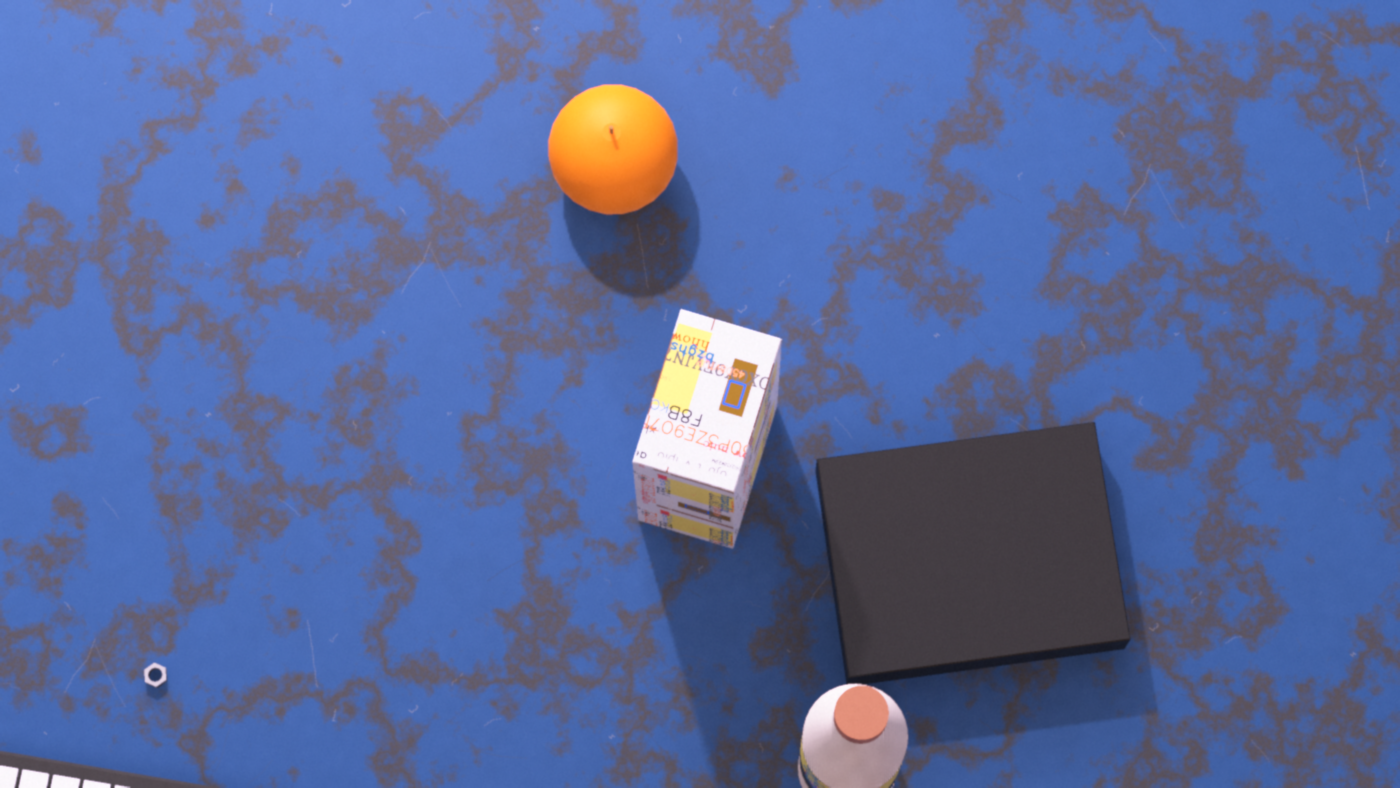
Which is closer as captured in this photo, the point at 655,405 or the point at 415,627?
the point at 655,405

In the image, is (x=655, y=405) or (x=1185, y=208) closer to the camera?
(x=655, y=405)

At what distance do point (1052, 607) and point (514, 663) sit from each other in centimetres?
33.0

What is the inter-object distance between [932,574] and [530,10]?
0.45m

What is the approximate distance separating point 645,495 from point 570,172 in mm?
215

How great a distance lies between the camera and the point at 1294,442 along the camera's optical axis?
7.722ft

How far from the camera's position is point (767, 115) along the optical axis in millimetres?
2403

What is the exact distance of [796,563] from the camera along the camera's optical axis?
2.34 metres

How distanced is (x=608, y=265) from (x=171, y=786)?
421 mm

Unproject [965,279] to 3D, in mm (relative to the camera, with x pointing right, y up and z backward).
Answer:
(166, 72, -2378)

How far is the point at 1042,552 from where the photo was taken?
2301 mm

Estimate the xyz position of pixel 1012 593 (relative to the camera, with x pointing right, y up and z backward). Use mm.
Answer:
(189, -120, -2295)

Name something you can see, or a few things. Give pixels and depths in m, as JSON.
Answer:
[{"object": "nut", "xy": [150, 670], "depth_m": 2.319}]

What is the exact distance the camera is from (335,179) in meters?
2.40

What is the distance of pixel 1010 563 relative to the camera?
2299 millimetres

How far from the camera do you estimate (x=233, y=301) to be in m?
2.38

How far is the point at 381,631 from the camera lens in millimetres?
2329
